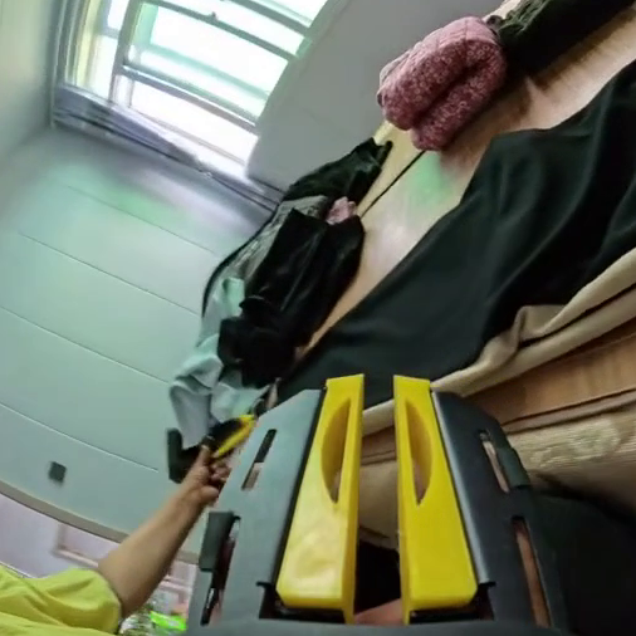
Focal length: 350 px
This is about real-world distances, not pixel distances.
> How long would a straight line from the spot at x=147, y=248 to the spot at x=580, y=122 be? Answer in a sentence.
The spot at x=147, y=248 and the spot at x=580, y=122 are 333.5cm apart.
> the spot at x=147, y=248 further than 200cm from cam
yes
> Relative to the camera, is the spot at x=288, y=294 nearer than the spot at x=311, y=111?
yes
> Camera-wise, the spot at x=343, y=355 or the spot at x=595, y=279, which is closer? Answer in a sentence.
Comparing the spot at x=343, y=355 and the spot at x=595, y=279, the smaller distance from the camera belongs to the spot at x=595, y=279.
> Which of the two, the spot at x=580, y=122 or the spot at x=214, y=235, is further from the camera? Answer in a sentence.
From the camera's viewpoint, the farther of the spot at x=580, y=122 and the spot at x=214, y=235 is the spot at x=214, y=235.
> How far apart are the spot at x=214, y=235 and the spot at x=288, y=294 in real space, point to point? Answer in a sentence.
A string stretched from the spot at x=214, y=235 to the spot at x=288, y=294 would measure 260.3cm.
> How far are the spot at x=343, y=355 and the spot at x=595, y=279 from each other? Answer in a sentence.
The 3D distance between the spot at x=343, y=355 and the spot at x=595, y=279 comes to 50.2cm.
